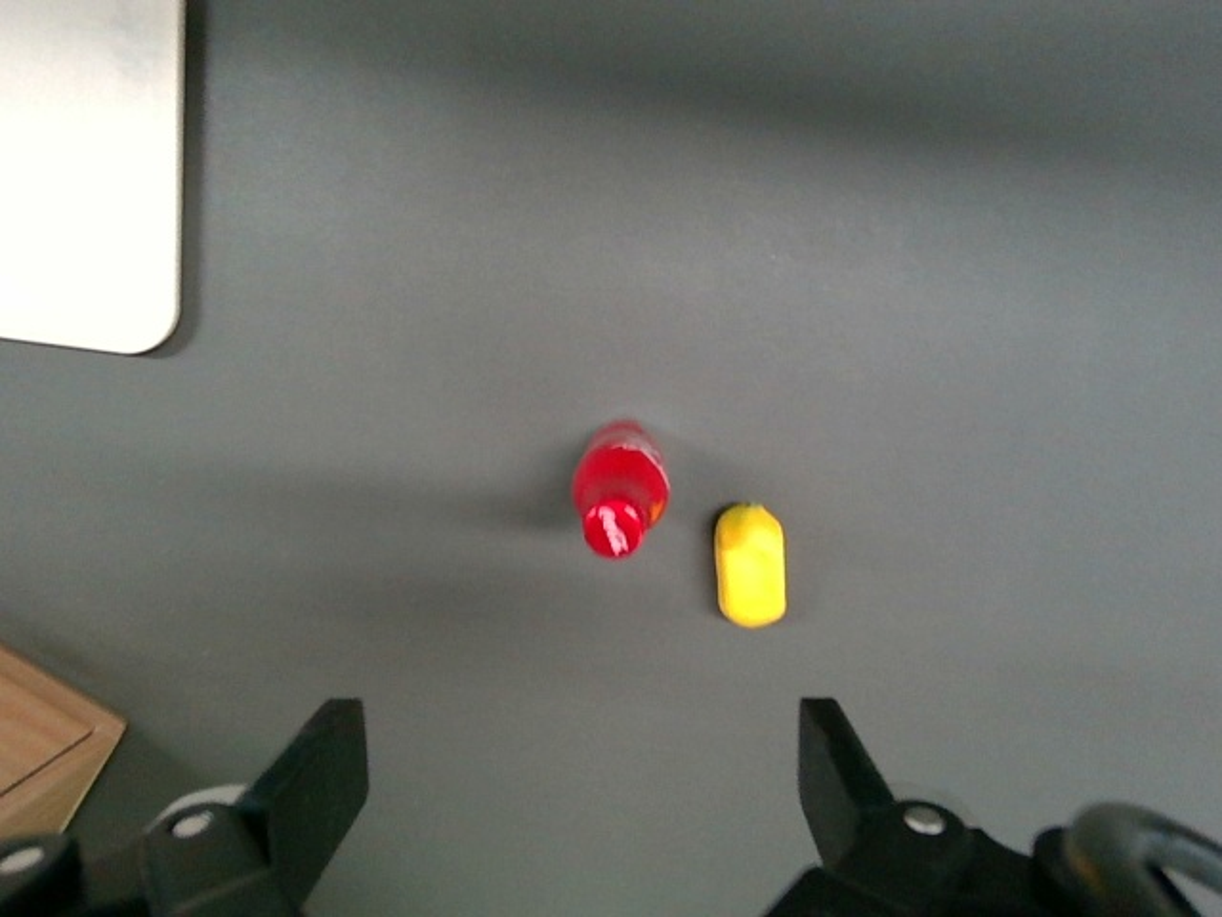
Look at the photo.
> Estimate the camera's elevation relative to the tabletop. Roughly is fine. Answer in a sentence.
It's 49cm up.
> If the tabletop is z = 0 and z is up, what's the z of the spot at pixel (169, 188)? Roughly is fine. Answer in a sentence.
It's 0cm up.
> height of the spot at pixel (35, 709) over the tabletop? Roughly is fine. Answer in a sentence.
Its height is 3cm.
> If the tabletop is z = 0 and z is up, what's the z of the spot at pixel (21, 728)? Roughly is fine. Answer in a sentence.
Its height is 5cm.
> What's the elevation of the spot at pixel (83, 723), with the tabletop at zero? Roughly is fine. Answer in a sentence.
It's 2cm up.
